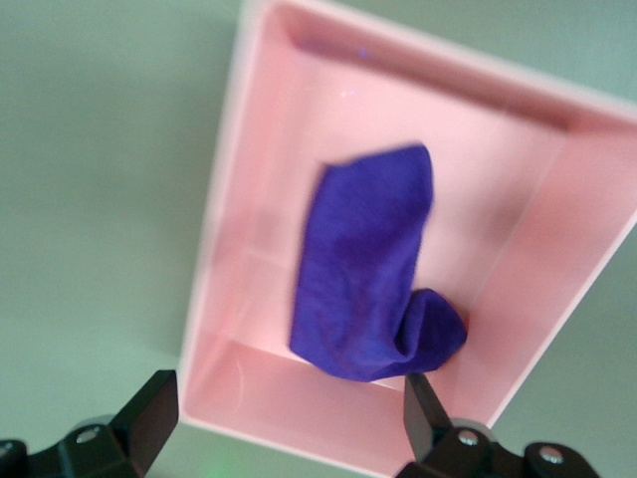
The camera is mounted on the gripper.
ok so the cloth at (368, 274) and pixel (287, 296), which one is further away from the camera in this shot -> Looks like pixel (287, 296).
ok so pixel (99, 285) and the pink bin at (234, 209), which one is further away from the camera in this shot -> Looks like pixel (99, 285).
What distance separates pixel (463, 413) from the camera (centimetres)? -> Pixel (463, 413) sits about 33 centimetres away.
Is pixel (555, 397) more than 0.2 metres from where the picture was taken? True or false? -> true
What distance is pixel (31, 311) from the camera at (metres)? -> The depth is 0.42 metres.
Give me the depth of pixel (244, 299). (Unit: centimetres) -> Roughly 38 centimetres from the viewpoint.
